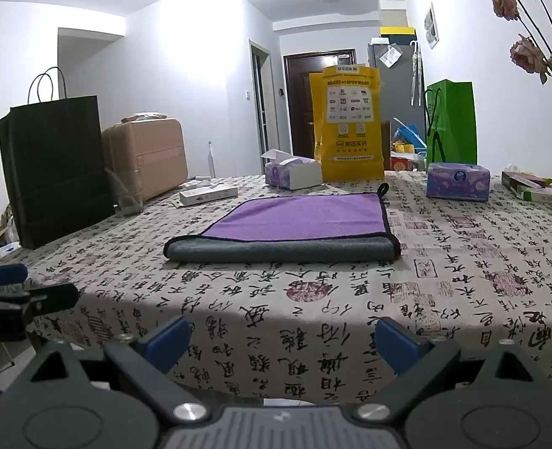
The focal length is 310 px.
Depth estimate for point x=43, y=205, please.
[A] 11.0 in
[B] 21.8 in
B

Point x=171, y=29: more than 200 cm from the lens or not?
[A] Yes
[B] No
A

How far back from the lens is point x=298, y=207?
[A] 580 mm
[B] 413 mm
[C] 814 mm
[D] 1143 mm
A

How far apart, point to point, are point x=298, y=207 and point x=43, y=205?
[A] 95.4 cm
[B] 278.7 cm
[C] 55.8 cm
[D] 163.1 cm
C

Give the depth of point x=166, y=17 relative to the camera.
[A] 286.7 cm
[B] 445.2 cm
A

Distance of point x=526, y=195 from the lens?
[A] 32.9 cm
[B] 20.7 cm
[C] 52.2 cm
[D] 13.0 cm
C

